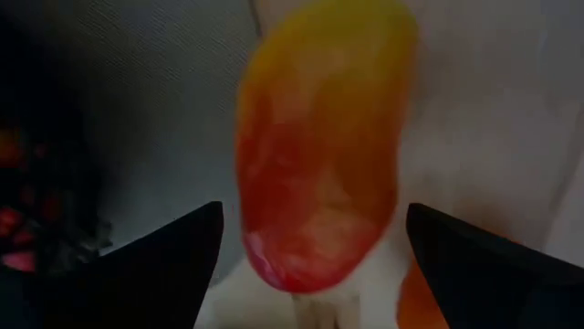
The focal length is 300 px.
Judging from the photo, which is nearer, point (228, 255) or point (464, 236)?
point (464, 236)

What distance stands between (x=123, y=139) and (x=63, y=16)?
60 mm

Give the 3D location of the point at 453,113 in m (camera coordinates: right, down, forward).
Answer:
(0.069, -0.023, 0.126)

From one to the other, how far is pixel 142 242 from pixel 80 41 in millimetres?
115

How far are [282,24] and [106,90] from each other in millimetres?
94

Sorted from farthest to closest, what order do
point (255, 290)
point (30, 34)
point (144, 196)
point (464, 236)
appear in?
point (255, 290) → point (144, 196) → point (30, 34) → point (464, 236)

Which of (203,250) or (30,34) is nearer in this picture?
(203,250)

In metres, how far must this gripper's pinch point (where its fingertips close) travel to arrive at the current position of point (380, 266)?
0.09

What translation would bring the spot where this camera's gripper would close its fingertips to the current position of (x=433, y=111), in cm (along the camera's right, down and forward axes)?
(5.0, -4.3, 1.7)

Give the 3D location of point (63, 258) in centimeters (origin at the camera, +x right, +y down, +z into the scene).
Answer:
(-11.0, 4.3, 14.0)

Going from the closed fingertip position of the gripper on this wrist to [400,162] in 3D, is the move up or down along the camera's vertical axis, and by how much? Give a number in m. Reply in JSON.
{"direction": "up", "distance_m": 0.022}

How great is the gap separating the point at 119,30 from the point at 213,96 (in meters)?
0.05

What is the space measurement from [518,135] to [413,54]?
61 millimetres

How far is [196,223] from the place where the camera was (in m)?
0.09

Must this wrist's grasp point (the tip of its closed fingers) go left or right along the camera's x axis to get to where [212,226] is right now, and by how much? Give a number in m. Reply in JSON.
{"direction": "left", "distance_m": 0.036}

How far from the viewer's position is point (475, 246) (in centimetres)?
7.5

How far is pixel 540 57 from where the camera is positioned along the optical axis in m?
0.11

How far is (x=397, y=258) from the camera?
175 millimetres

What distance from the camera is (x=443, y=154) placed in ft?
0.45

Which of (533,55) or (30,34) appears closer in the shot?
(533,55)

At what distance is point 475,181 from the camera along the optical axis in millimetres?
141

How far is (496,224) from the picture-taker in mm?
152

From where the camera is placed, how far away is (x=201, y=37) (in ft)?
0.41

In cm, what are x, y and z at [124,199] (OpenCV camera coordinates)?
(-10.6, 2.0, 18.3)

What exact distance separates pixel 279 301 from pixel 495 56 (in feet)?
0.64

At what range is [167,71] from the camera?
135 millimetres

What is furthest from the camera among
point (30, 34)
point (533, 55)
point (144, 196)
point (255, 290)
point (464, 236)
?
point (255, 290)
